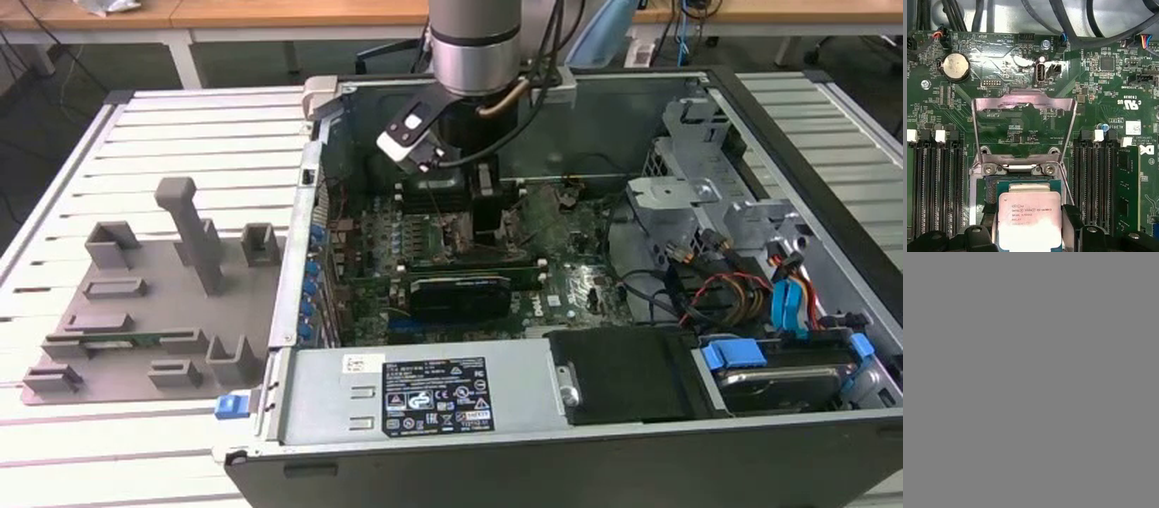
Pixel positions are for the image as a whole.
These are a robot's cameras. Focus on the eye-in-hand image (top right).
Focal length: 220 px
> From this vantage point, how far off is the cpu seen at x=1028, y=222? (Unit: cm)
Approximately 15.0 centimeters
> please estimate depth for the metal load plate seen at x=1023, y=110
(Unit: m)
Approximately 0.179 meters
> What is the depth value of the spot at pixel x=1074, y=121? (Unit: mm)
Approximately 183 millimeters
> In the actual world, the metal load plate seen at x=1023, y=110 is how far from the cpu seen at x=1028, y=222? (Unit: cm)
Approximately 8.3 centimeters
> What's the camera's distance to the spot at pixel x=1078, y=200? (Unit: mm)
Approximately 180 millimeters
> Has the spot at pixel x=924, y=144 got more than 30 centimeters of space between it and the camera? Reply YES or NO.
NO
